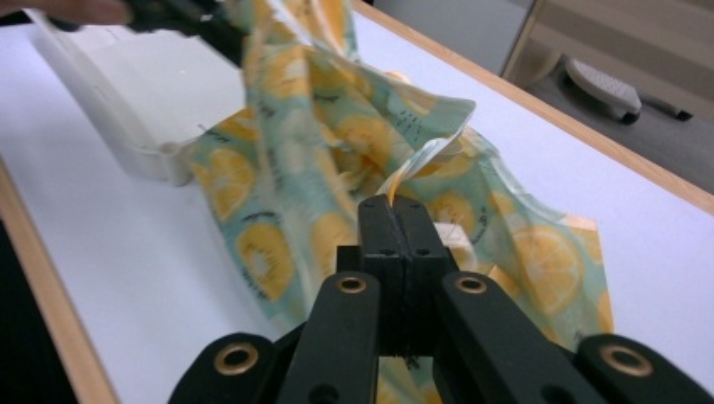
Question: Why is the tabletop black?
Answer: It isn't; the tabletop is white.

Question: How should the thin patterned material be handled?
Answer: Grip it firmly by an edge and lift slowly so it doesn't snag or tear.

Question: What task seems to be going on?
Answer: Handling a patterned cloth or bag with grippers

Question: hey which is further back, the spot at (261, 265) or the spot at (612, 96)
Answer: The spot at (612, 96).

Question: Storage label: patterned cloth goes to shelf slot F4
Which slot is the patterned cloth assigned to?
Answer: Shelf slot F4

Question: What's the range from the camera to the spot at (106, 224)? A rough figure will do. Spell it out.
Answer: Twenty-eight centimetres.

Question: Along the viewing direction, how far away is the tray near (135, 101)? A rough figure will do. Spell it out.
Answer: Thirty-seven centimetres.

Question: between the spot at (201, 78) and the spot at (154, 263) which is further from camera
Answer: The spot at (201, 78).

